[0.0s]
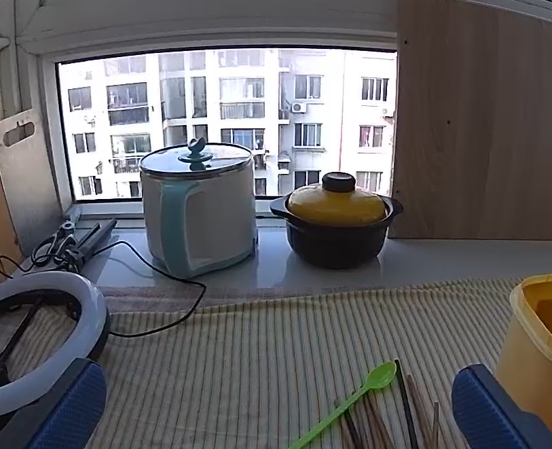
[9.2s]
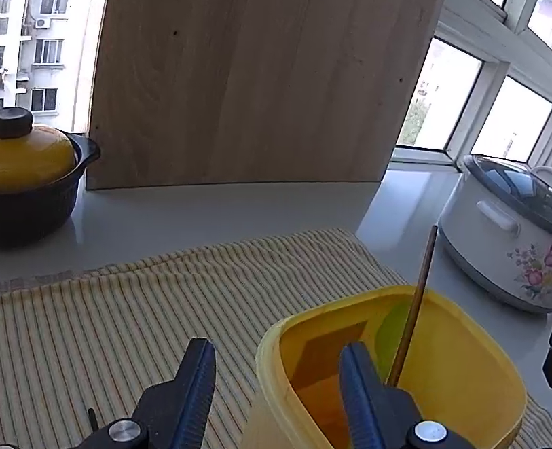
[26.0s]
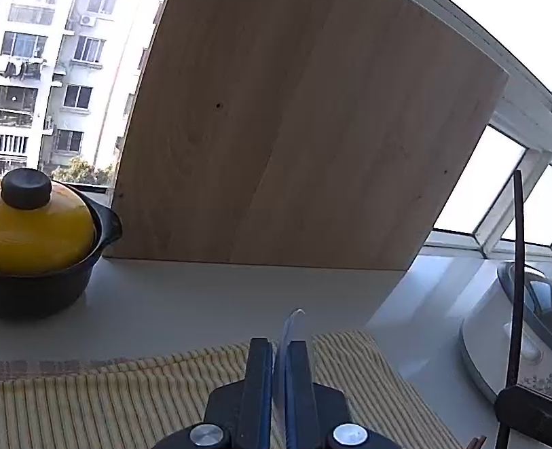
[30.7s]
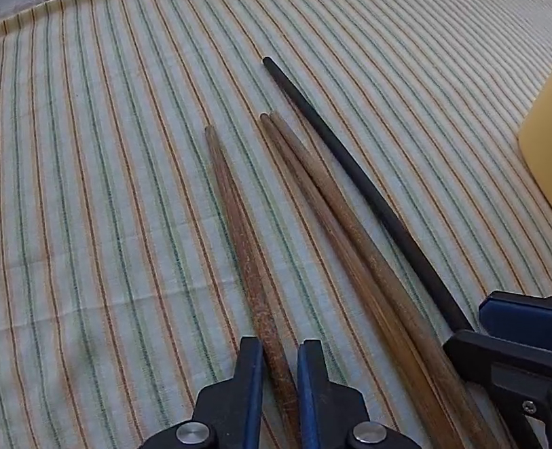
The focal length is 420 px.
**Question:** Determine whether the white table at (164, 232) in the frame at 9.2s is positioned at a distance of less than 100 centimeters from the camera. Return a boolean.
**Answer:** True

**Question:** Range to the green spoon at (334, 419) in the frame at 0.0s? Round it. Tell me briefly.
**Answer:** It's roughly 34 centimeters from the lens.

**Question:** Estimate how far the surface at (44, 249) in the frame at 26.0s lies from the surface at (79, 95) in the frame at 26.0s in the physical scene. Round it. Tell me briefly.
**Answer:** roughly 23 centimeters

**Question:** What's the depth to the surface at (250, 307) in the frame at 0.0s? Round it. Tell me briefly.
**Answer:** 50 centimeters from the camera.

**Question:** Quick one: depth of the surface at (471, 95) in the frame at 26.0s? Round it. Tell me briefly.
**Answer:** Estimated at 58 centimeters.

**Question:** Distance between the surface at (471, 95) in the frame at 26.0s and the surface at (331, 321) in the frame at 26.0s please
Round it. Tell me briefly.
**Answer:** approx 41 centimeters

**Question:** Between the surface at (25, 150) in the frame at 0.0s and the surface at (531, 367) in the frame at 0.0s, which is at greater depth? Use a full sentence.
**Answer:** It would be the surface at (25, 150) in the frame at 0.0s.

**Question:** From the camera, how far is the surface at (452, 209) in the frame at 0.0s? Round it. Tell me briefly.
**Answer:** About 67 centimeters from the camera.

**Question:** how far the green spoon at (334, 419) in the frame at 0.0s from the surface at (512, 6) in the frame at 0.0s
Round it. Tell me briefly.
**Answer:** Roughly 74 centimeters in a straight line.

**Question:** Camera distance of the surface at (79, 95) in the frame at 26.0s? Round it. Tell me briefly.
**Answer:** Maybe 46 centimeters.

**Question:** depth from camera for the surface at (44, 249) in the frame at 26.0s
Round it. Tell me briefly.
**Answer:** About 32 centimeters from the camera.

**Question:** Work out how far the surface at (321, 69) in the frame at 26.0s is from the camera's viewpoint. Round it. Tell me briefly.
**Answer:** Estimated at 46 centimeters.

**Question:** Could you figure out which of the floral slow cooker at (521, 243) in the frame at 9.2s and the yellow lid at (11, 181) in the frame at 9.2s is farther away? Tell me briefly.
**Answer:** The farther one is the floral slow cooker.

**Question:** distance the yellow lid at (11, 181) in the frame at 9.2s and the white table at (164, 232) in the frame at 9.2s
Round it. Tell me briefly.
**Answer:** It comes to 19 centimeters.

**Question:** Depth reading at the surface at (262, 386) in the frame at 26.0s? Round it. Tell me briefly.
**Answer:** Its depth is about 9 centimeters.

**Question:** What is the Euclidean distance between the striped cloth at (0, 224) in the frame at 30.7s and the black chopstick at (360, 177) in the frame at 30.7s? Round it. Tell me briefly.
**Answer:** 14 centimeters

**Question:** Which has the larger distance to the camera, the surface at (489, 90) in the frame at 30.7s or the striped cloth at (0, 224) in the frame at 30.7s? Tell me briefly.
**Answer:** The surface at (489, 90) in the frame at 30.7s.

